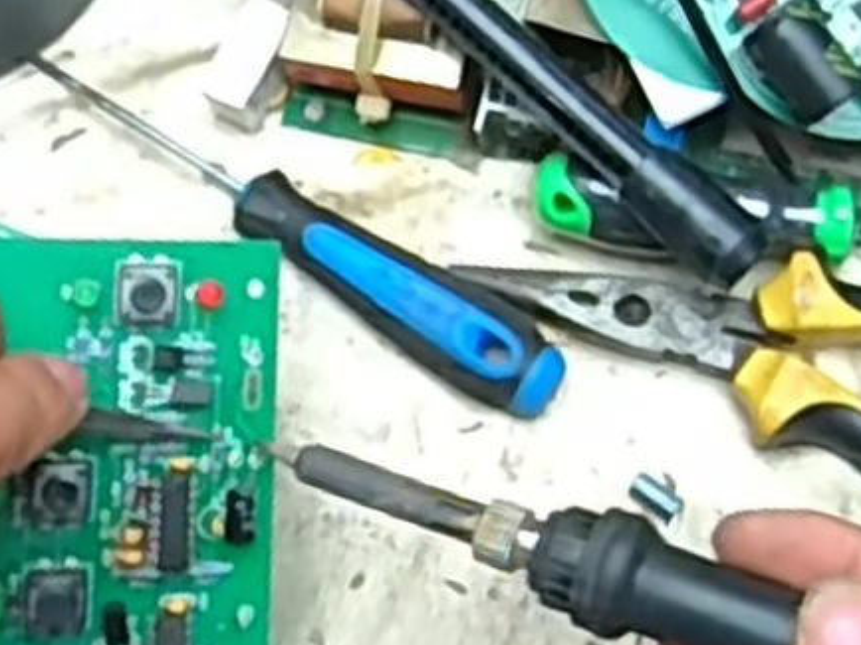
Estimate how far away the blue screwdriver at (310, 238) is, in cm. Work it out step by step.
Edges: (29, 62), (560, 382)
Physical size across the line of sight ~ 15.7 cm
Size in the image = sqrt((560 - 29)**2 + (382 - 62)**2) = 620 px
Focal length ~ 1500 px
Distance = focal length * physical size / size in the image = 1500 * 15.7 / 620 = 38.0 cm
